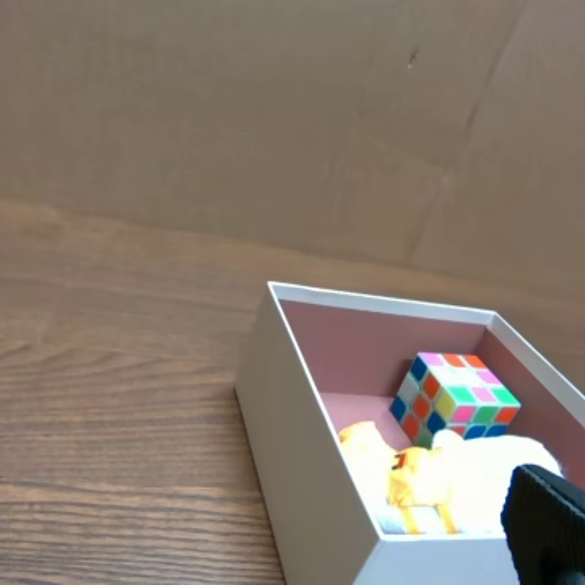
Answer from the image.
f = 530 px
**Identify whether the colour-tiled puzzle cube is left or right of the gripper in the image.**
right

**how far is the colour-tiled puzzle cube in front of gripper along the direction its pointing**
8.3 inches

